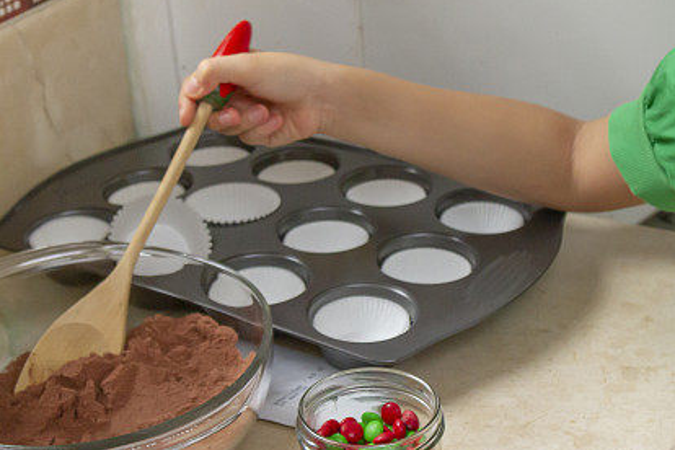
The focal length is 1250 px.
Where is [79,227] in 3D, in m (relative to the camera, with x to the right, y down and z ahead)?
(-0.25, 0.00, 1.23)

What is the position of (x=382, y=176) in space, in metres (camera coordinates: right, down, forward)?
(0.05, -0.05, 1.28)

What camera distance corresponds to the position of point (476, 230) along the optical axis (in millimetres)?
1188

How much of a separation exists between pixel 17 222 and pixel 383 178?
1.20 ft

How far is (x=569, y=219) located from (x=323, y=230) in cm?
25

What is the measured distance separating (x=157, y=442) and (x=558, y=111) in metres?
0.58

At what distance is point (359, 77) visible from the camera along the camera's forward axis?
112 cm

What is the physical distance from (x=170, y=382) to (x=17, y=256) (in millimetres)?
222

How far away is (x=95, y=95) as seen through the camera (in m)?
1.40

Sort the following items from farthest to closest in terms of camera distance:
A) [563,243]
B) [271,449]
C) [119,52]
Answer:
[119,52] > [563,243] > [271,449]

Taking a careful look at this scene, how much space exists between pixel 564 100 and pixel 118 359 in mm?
531

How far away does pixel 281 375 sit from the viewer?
3.38 ft

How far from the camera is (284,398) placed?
1.00 meters

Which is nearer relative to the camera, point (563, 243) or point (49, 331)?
point (49, 331)

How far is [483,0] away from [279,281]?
0.36 metres

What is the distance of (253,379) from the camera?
0.91m

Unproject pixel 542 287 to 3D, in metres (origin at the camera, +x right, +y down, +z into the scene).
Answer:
(0.19, 0.06, 1.13)

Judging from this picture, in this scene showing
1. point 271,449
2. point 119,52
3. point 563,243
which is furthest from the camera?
point 119,52

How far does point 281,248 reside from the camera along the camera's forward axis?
1.16 m

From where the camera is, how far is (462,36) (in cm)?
127

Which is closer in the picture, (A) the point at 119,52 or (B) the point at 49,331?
(B) the point at 49,331

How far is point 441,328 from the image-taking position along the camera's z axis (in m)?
1.02
